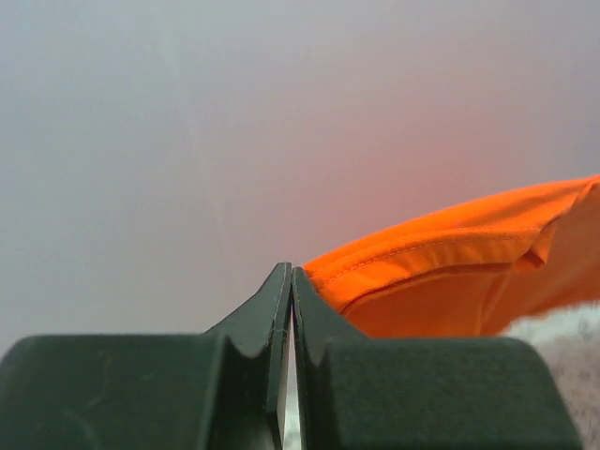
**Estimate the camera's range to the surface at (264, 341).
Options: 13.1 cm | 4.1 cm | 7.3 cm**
7.3 cm

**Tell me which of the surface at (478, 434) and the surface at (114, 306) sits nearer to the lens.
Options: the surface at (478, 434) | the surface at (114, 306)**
the surface at (478, 434)

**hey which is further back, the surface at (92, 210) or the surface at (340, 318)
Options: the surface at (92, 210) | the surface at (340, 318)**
the surface at (92, 210)

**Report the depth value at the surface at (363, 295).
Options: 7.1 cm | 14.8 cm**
14.8 cm

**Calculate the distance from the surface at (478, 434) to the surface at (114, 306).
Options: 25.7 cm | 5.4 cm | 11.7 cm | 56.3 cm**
56.3 cm

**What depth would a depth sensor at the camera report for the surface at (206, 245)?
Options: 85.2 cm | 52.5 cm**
52.5 cm

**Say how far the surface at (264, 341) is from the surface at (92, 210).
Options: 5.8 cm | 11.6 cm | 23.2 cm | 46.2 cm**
46.2 cm

